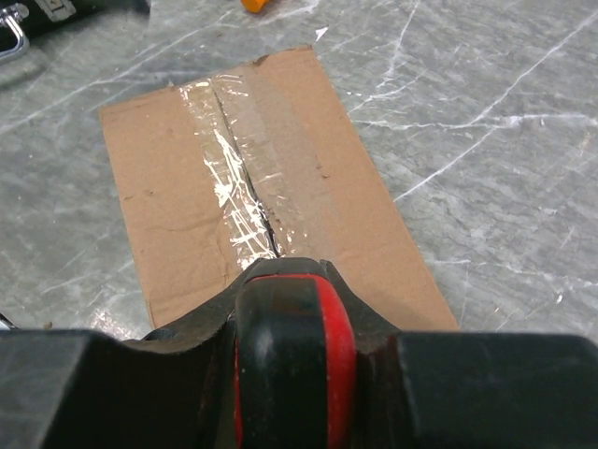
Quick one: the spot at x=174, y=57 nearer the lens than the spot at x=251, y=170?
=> no
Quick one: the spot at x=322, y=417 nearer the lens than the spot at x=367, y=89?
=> yes
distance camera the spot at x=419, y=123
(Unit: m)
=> 0.380 meters
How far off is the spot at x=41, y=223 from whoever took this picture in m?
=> 0.333 meters
